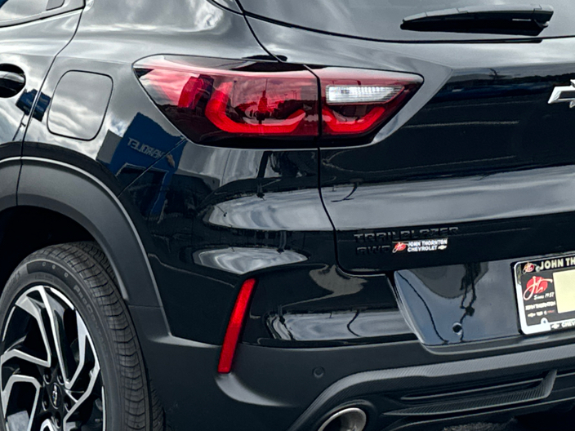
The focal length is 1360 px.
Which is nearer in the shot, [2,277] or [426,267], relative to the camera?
[426,267]

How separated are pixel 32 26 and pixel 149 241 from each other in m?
0.83

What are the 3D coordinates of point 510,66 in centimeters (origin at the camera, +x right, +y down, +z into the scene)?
(51, -34, 316)

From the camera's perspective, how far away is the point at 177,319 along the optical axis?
10.1ft

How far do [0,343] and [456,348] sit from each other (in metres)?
1.32

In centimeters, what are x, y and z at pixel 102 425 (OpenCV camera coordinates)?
(-47, 54, 345)

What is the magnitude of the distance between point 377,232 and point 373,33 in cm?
47

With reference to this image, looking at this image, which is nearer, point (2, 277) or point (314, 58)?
point (314, 58)

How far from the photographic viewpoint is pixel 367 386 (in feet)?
9.91

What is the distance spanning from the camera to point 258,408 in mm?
3044

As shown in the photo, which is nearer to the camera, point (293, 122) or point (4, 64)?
point (293, 122)

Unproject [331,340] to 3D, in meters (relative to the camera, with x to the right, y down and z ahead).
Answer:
(0.10, 0.28, 2.99)

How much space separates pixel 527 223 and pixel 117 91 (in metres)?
1.00

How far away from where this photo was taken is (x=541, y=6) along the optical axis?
3.38m

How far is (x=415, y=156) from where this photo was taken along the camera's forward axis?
10.0 feet

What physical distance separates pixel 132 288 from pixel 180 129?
0.40 metres

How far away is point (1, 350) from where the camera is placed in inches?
146

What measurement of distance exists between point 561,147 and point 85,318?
122 centimetres

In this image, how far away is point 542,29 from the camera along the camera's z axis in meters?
3.34

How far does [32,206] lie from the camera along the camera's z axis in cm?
348

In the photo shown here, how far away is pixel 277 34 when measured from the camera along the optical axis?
3068mm
